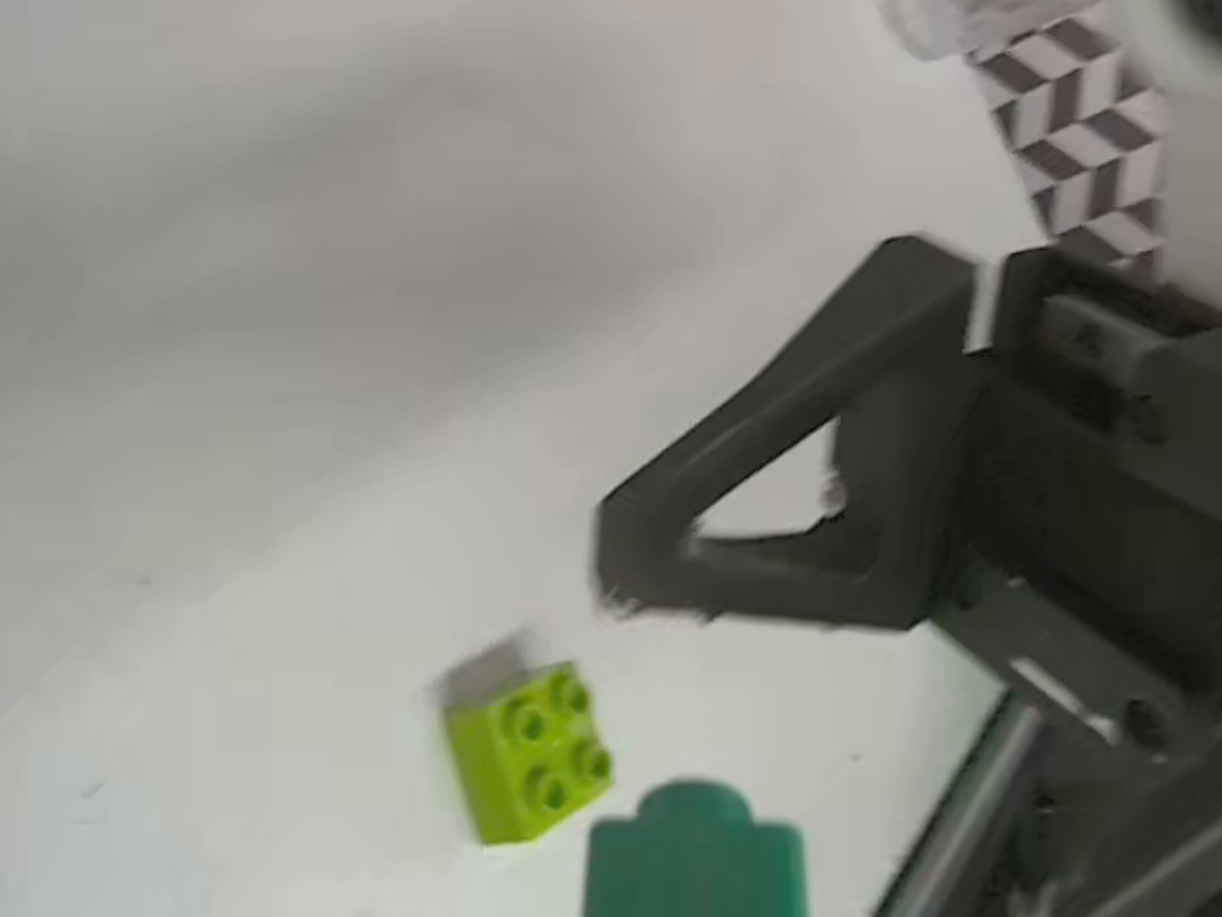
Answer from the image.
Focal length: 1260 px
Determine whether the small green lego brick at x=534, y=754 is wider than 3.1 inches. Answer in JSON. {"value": false}
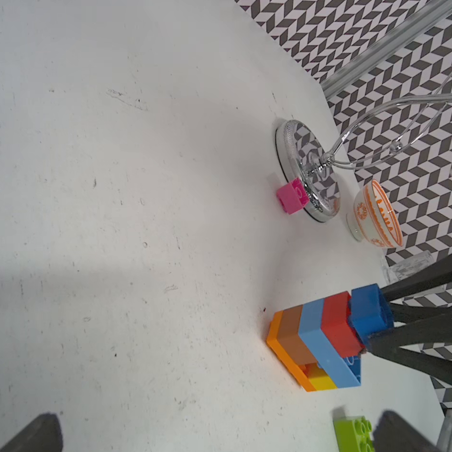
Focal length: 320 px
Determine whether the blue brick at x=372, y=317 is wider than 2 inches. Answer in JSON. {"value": false}
